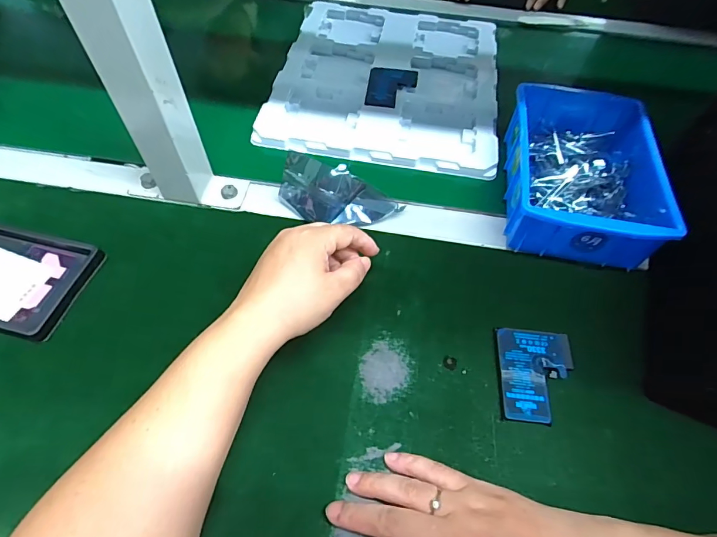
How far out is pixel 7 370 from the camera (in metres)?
0.33

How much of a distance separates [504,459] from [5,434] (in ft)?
1.18

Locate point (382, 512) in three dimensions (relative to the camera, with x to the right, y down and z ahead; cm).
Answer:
(1.4, 14.8, 25.3)

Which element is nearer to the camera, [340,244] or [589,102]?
[340,244]

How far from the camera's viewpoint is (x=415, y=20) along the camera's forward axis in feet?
2.09

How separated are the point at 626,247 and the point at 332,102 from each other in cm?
36.3

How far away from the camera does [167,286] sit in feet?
1.24

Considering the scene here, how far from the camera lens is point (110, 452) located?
0.23 m

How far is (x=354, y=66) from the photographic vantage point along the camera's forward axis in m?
0.58

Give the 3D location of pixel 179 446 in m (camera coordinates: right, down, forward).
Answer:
(-0.102, 0.101, 0.237)

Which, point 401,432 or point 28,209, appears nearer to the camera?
point 401,432

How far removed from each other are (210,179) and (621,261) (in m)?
0.41

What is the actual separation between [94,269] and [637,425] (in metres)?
0.48

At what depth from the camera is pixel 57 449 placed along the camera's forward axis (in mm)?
297

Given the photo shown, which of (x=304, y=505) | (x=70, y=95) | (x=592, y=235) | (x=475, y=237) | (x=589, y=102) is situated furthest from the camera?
(x=70, y=95)

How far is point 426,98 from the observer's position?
0.53 metres

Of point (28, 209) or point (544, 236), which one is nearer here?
point (544, 236)

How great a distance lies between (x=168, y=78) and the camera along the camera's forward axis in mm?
333

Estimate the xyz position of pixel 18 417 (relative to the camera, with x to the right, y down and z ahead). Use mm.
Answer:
(-251, 110, 306)

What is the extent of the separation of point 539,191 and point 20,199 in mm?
527

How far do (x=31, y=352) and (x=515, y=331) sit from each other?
397 mm

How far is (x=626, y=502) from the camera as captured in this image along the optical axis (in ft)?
1.18

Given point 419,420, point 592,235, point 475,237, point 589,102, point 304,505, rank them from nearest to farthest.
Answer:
point 304,505, point 419,420, point 592,235, point 475,237, point 589,102
